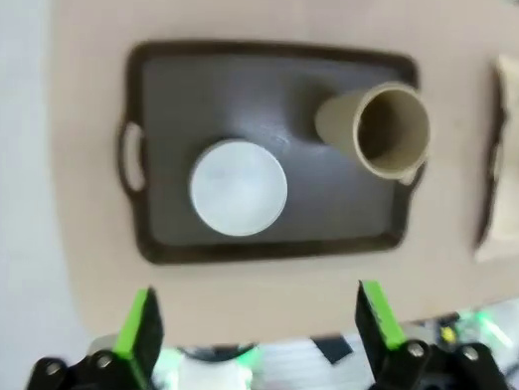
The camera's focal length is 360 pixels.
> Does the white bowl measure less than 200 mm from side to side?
Yes.
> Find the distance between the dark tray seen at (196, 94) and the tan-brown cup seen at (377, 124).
231 mm.
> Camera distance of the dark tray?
439 mm.
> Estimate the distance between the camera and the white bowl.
431 mm.
